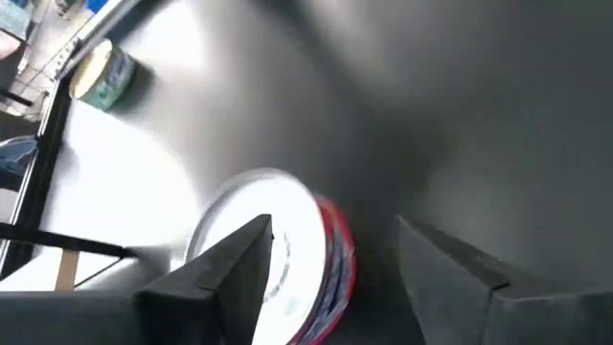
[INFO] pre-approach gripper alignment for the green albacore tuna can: 25.9 cm left, 4.7 cm up
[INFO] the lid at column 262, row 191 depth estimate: 14.1 cm
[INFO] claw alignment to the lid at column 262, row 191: 3.1 cm left, 0.0 cm up
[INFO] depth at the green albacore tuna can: 37.4 cm
